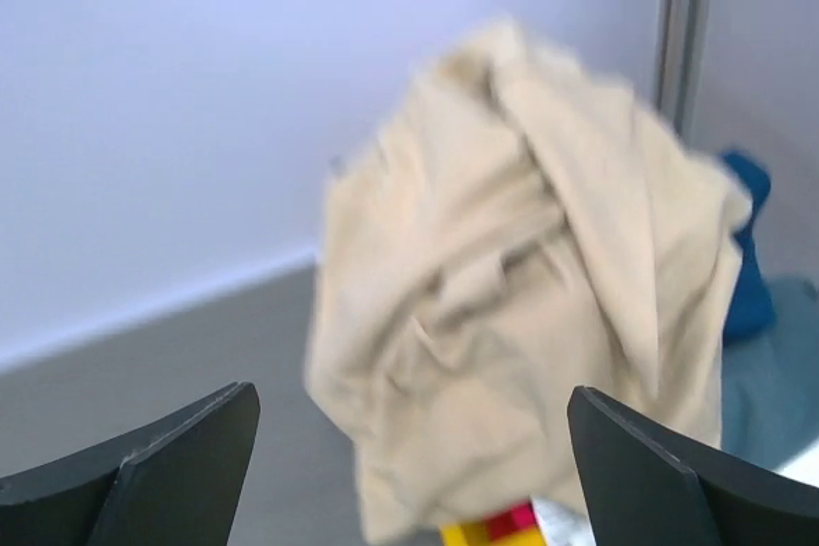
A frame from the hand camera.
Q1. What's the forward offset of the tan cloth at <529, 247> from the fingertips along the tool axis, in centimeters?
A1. About 12 cm, forward only.

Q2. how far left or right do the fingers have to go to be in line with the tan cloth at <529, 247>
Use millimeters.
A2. It comes to 55 mm to the right.

